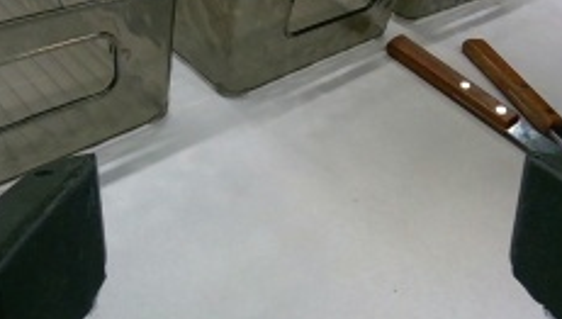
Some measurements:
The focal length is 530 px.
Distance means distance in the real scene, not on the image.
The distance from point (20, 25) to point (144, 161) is 0.087 m.
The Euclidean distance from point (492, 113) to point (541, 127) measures 0.032 m.
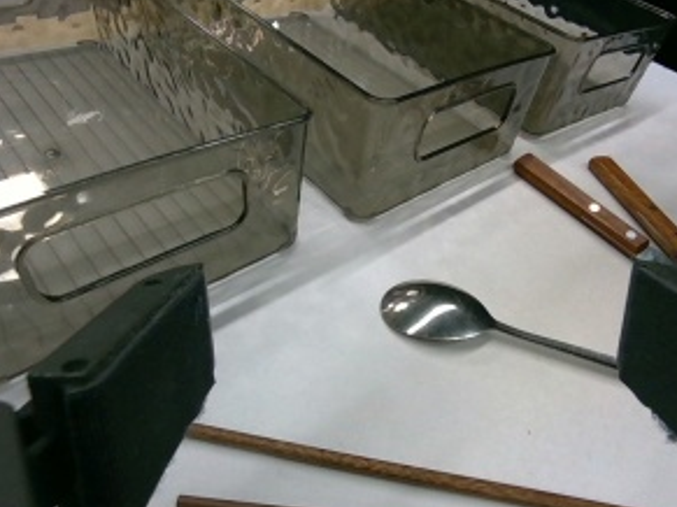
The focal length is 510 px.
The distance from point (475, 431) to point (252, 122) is 0.177 m.
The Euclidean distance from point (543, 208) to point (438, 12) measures 0.175 m.
